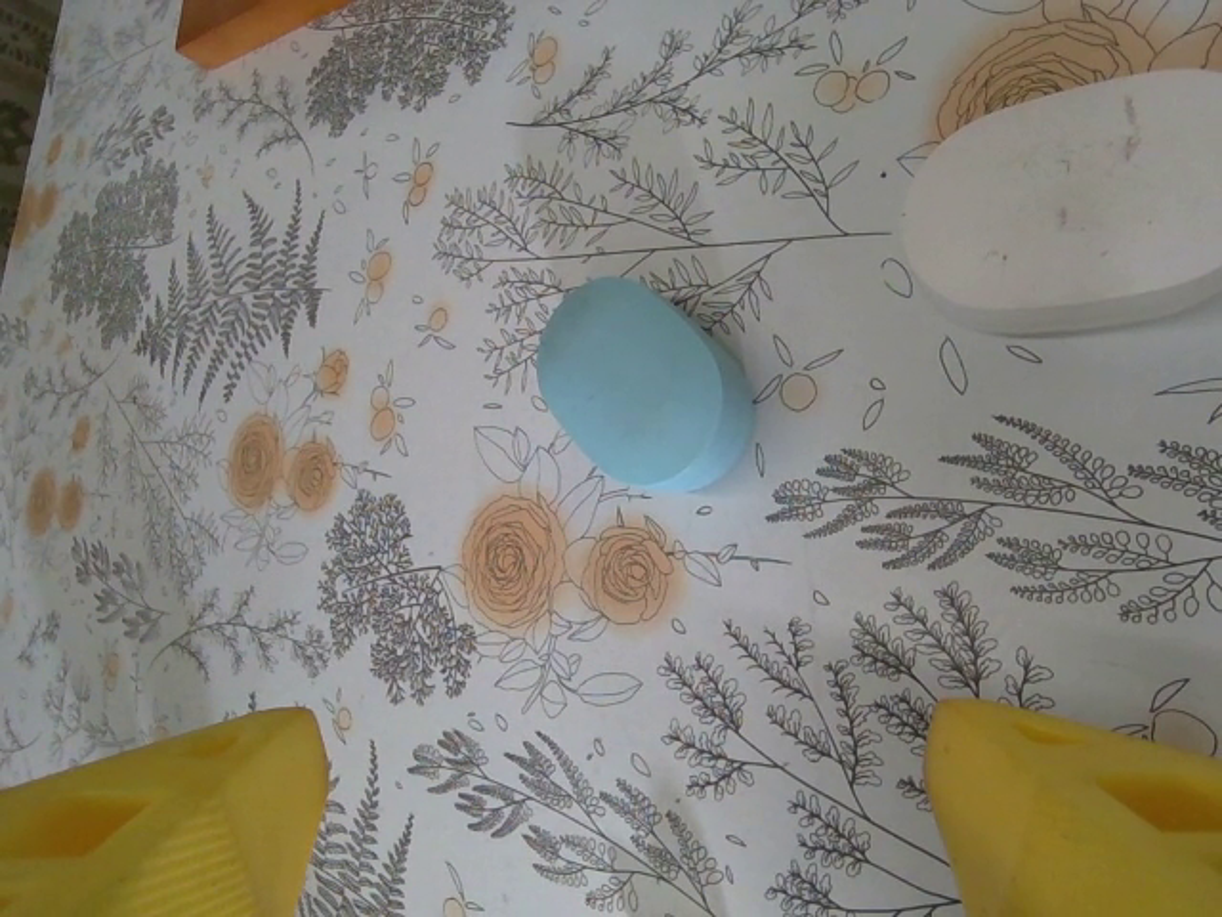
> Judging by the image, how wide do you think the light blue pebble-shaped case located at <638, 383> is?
about 0.041 m
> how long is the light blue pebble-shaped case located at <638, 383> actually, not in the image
about 0.061 m
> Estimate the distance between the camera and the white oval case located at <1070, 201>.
about 0.129 m
